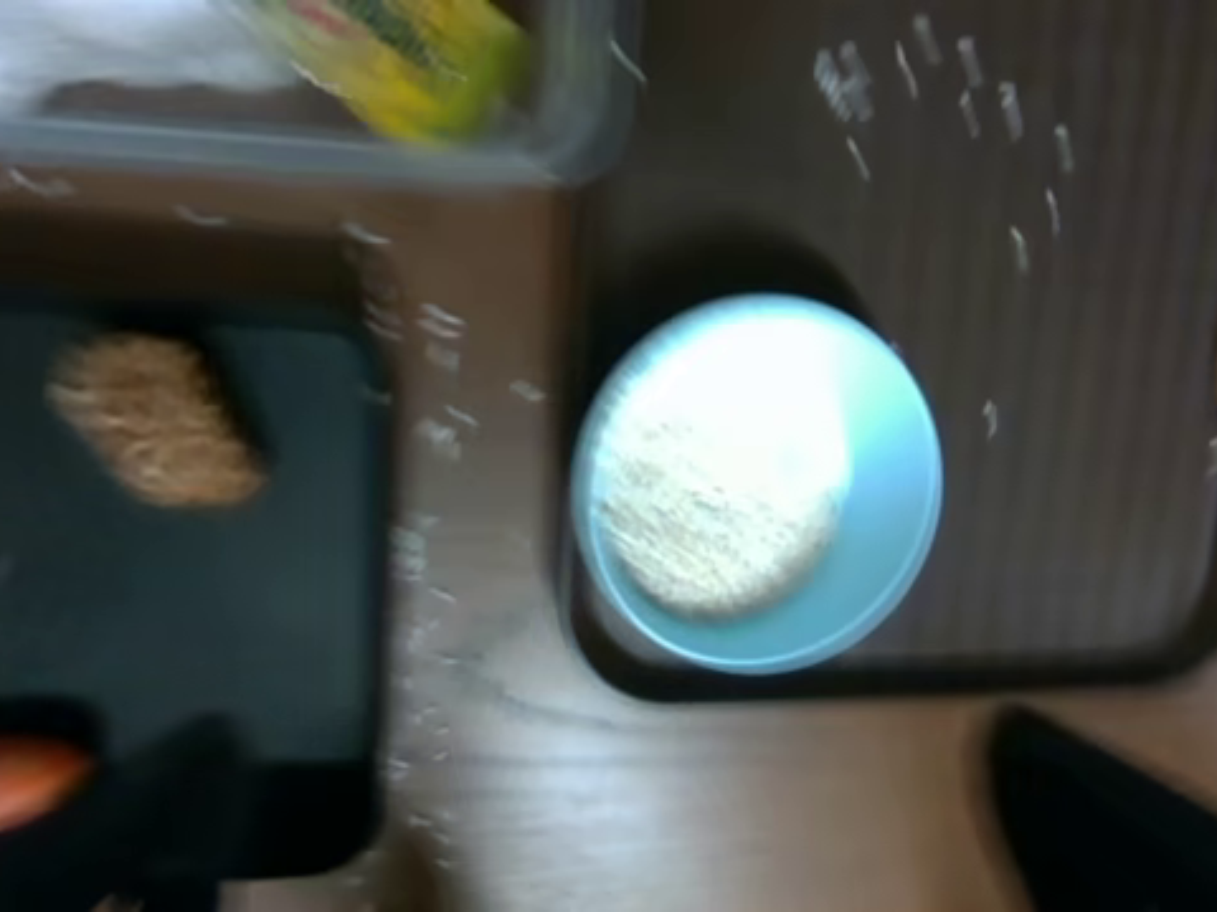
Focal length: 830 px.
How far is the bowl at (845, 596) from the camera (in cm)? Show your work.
Physical span ~ 12.5 cm
Opposite edges: (756, 295), (756, 672)
Span in pixels = 672 - 295 = 377 px
Depth = focal length * physical span / span in pixels = 830 * 12.5 / 377 = 27.5 cm
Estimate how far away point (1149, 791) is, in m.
0.070
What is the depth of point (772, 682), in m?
0.327
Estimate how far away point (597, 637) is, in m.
0.312
